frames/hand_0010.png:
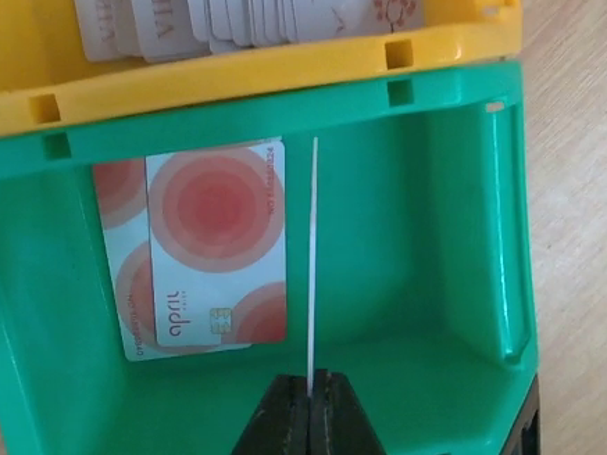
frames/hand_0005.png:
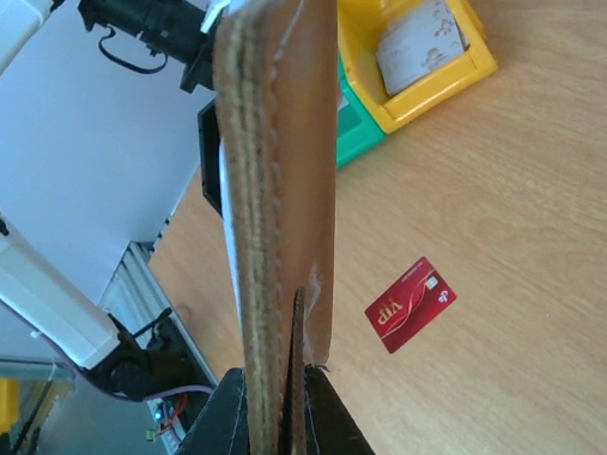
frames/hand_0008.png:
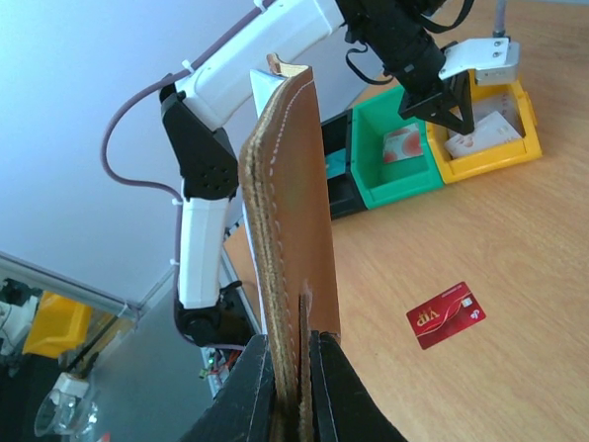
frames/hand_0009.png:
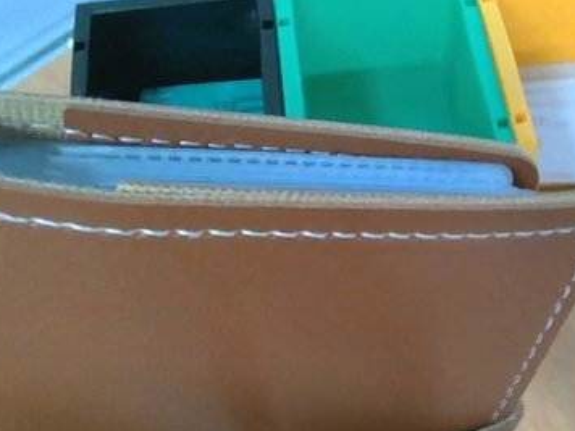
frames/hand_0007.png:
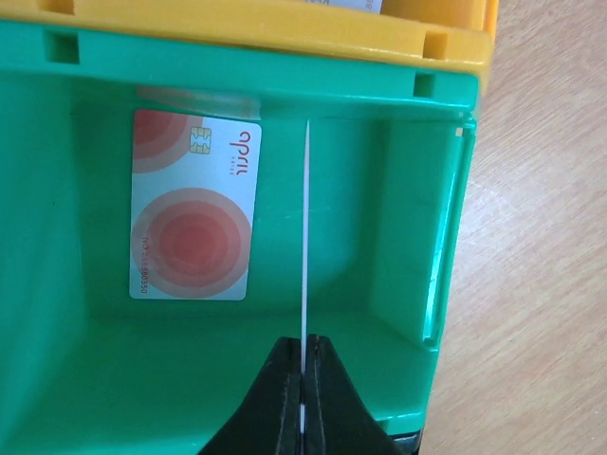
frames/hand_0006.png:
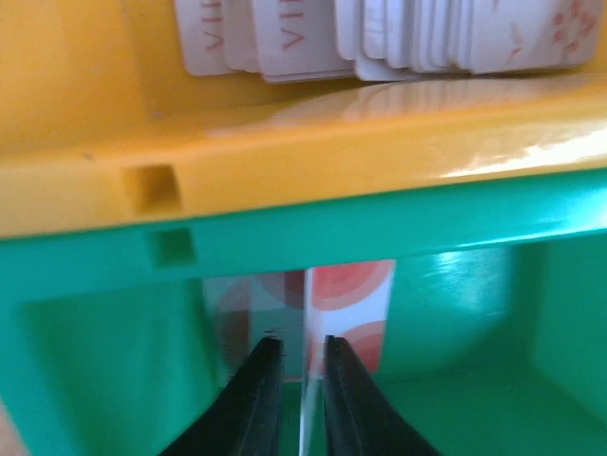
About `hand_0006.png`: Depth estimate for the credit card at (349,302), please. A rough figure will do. 0.14m
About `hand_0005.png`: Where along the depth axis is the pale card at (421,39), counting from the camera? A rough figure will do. 0.50m
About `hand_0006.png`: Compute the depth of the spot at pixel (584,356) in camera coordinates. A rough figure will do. 0.13m
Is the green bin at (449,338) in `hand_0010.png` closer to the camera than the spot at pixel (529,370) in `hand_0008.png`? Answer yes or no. Yes
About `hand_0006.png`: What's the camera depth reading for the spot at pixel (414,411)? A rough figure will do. 0.14m
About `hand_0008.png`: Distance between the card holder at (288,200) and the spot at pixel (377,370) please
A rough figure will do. 0.46m
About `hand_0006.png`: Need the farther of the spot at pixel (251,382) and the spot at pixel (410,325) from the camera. The spot at pixel (410,325)
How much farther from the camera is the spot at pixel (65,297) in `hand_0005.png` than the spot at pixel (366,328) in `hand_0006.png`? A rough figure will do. 0.34m
